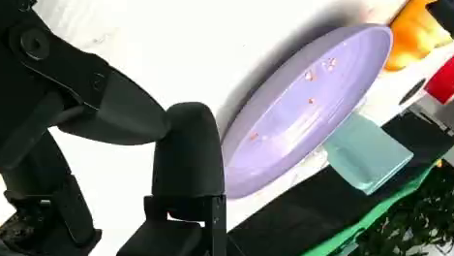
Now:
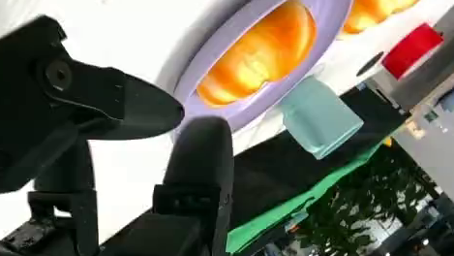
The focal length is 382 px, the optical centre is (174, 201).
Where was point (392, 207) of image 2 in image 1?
[450, 229]
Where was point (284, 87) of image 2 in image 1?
[326, 129]
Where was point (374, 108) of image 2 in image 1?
[420, 134]
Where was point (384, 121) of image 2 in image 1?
[433, 147]
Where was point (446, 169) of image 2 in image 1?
out of view
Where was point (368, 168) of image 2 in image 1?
[419, 191]
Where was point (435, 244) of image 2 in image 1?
out of view
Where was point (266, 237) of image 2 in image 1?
out of view
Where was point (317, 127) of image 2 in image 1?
[364, 164]
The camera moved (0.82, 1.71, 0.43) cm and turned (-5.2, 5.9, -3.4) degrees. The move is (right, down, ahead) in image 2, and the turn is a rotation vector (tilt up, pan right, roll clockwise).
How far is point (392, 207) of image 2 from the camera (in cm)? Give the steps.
In image 1: (450, 229)
Lens distortion: small
Corrected for the turn = (450, 229) rotated by (5.2, -5.9, 3.4) degrees = (392, 208)
Shift in y = 208 - 207 = 1 px, too small to triangulate
Depth by eye ≈ 398.7 cm
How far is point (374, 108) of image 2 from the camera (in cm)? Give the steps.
In image 1: (420, 134)
Lens distortion: small
Corrected for the turn = (420, 134) rotated by (5.2, -5.9, 3.4) degrees = (376, 116)
Shift in y = 116 - 108 = 8 px, too small to triangulate
Depth by eye ≈ 109.4 cm
